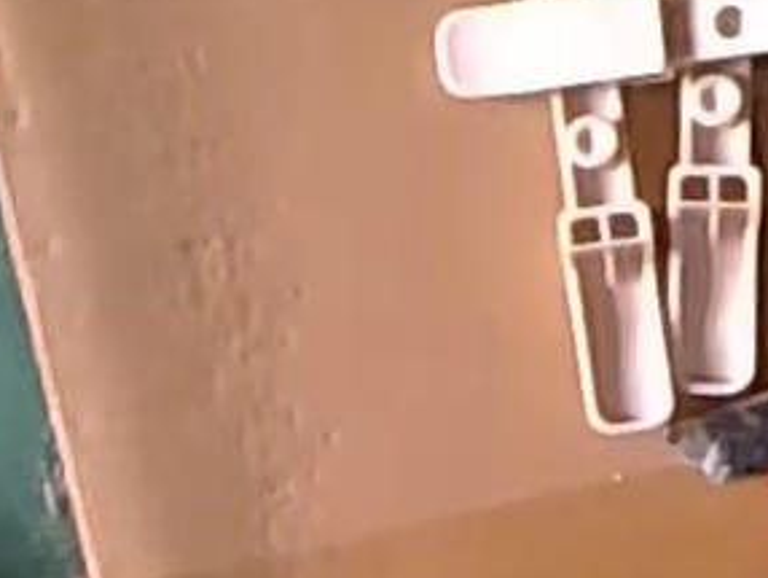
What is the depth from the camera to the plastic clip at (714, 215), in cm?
44.9
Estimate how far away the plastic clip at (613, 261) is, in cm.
45.0
